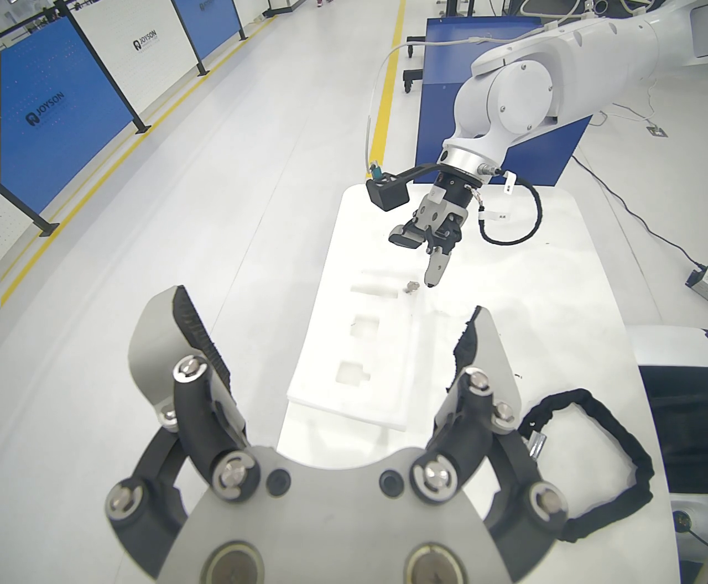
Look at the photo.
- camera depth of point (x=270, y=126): 2.292 m.
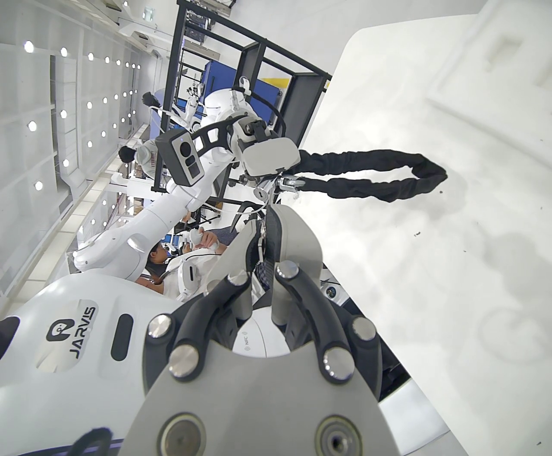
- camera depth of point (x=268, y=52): 2.407 m.
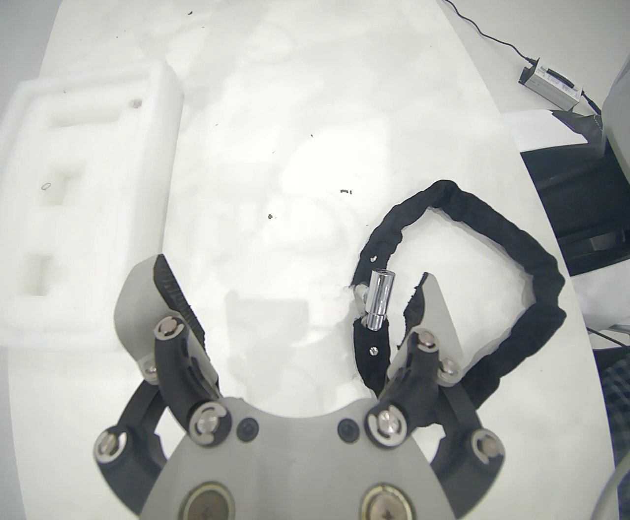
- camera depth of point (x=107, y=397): 0.204 m.
